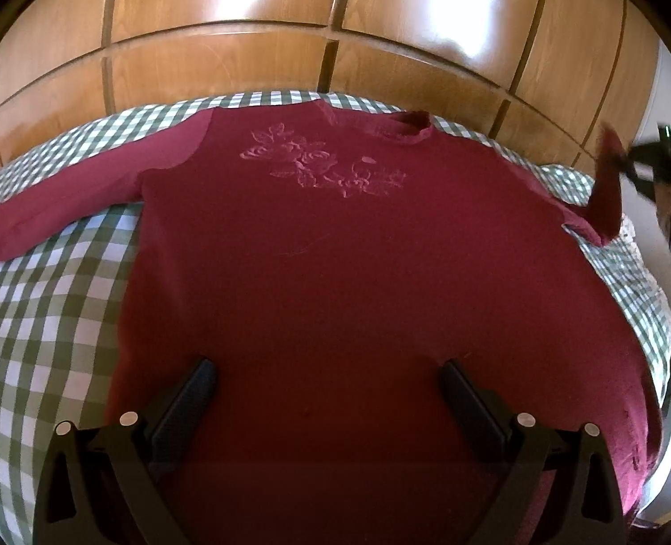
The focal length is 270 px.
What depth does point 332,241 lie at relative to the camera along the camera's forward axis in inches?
6.05

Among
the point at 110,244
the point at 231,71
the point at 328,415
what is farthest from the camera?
the point at 231,71

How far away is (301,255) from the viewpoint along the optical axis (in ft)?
0.472

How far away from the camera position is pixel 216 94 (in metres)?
0.358

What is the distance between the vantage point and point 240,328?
0.113m

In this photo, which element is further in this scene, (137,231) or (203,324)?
(137,231)

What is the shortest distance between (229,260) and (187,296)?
0.029 m

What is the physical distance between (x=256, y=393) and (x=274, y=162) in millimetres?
163

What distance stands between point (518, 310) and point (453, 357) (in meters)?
0.069

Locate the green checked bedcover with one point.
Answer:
[41,310]

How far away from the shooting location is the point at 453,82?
401mm

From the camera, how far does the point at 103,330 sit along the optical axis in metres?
0.098

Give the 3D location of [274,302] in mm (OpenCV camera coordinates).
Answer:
(-28, 14, 123)

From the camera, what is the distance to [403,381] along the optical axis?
0.109 meters

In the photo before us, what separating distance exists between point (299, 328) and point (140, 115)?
407mm

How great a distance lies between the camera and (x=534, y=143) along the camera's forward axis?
51.4 centimetres

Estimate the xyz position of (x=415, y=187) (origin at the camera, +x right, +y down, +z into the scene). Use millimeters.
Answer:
(64, -68, 205)

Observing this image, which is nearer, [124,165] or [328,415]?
[328,415]

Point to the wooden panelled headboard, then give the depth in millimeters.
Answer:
(241, 56), 321 millimeters
